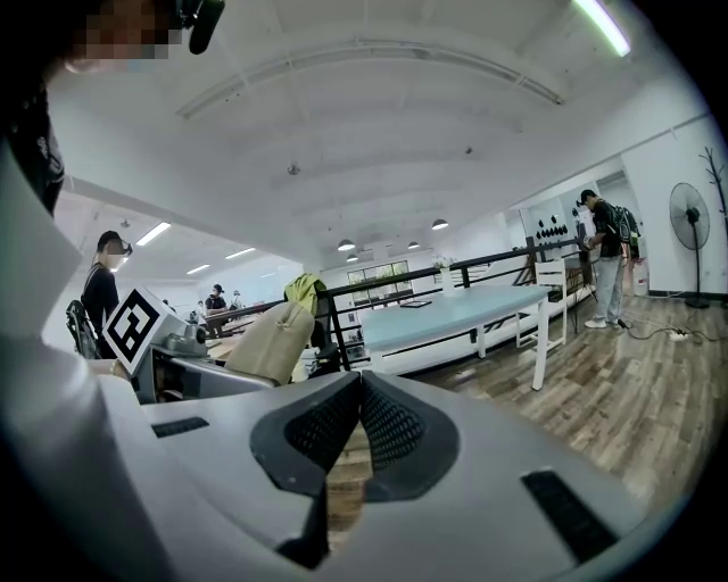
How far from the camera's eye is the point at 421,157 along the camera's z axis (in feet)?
10.666

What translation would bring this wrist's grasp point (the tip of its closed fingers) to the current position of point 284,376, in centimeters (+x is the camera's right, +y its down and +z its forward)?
(-6.4, 2.9, 3.1)

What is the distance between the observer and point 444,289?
131.1cm

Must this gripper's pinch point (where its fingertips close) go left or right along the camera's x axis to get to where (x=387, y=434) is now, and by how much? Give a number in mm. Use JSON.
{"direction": "right", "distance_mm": 19}

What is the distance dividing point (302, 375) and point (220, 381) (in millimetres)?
1337

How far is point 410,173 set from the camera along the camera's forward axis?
378.1 centimetres

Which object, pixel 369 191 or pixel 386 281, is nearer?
pixel 386 281

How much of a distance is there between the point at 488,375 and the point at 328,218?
5145mm

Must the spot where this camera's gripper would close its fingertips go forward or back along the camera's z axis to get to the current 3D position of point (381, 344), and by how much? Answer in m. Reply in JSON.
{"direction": "forward", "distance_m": 0.598}

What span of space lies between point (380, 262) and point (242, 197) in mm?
5475

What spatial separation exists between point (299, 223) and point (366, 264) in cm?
332.2

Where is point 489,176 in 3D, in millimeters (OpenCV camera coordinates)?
(3232, -2817, 3378)

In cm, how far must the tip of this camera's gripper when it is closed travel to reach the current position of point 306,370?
142.8

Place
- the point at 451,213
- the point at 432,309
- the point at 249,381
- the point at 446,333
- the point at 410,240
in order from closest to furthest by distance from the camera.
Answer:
the point at 249,381, the point at 446,333, the point at 432,309, the point at 451,213, the point at 410,240

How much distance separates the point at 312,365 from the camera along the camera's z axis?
1.319 metres

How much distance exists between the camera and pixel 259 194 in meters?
2.838

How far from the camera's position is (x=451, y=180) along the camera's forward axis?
4.105m

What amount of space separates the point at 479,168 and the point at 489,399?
526.3 centimetres

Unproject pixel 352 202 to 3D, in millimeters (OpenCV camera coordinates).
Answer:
(-328, -2379, 4603)

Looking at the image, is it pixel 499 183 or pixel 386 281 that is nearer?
pixel 386 281

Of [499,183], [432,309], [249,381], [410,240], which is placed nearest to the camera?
[249,381]

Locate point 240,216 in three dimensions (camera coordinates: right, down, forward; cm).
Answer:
(-213.4, -121.5, 249.4)

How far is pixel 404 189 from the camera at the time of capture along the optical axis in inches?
172.60

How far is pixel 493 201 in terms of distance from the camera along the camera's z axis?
3.643 metres

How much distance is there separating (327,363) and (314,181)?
374.2 centimetres

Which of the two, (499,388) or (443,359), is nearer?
(499,388)

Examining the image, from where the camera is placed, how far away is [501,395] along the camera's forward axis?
962mm
